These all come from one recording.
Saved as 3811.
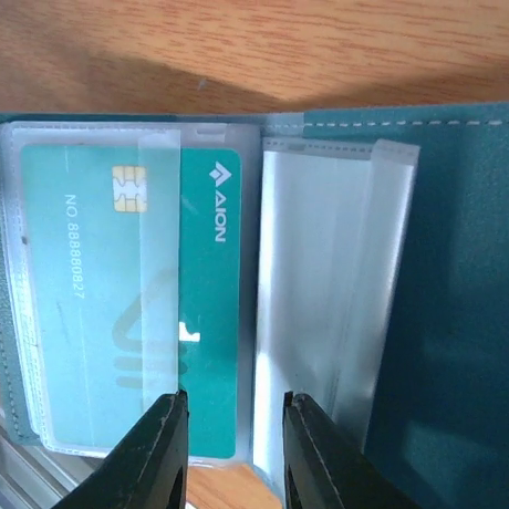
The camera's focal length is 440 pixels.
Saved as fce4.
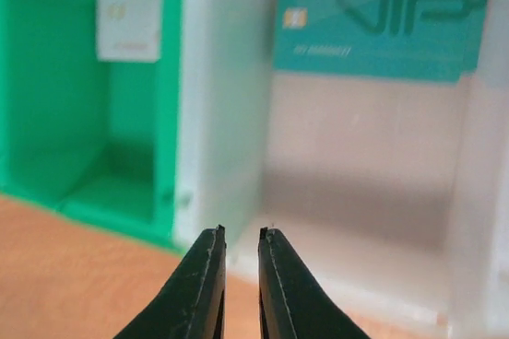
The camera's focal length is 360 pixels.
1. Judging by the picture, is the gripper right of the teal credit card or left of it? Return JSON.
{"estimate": "left"}
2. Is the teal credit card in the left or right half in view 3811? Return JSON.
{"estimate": "left"}
